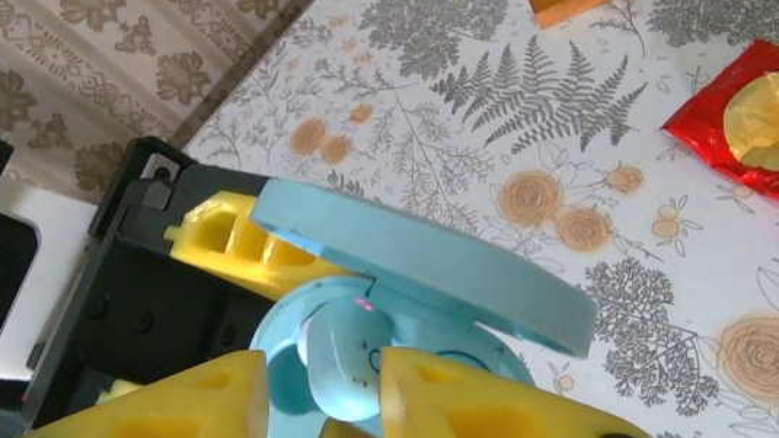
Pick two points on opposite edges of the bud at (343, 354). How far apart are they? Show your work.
Physical size ≈ 2.2 cm
Opposite edges: (334, 416), (353, 298)
Size in pixels = √((353 − 334)² + (416 − 298)²) = 120 px
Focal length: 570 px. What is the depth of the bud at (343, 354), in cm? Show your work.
Depth = focal length × physical size / size in pixels = 570 × 2.2 / 120 = 10.4 cm
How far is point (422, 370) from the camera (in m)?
0.08
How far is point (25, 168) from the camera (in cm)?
61.8
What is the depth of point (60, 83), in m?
0.60
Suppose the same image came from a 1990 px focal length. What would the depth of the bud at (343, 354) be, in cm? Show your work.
Depth = focal length × physical size / size in pixels = 1990 × 2.2 / 120 = 36.5 cm
